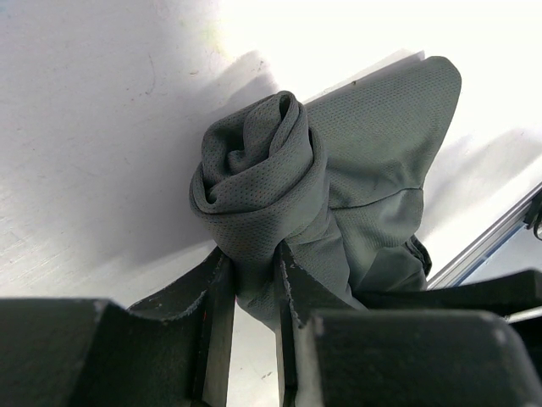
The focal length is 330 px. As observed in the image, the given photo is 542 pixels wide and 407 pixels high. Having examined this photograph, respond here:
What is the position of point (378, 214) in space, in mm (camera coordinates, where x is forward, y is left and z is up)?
(180, -59, -5)

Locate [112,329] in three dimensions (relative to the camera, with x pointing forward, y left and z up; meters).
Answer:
(0.033, 0.016, -0.012)

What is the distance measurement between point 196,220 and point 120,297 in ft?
0.151

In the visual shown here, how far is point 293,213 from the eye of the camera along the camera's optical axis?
0.411ft

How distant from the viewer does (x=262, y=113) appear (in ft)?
0.399

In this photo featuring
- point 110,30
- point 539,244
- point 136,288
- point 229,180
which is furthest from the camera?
point 539,244

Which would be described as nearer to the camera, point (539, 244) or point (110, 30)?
point (110, 30)

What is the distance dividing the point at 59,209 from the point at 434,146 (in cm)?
18.5

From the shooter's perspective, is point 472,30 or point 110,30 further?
point 472,30

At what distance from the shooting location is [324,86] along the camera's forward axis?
0.473 ft

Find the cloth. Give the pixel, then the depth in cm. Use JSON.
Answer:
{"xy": [253, 183], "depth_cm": 11.3}

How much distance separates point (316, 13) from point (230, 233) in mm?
88

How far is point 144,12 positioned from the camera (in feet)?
0.306

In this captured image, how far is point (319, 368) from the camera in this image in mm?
30

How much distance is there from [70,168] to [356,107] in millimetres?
116

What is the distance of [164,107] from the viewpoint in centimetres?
11.0

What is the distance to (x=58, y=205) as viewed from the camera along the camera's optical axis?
107mm

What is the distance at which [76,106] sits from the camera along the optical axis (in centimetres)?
9.6
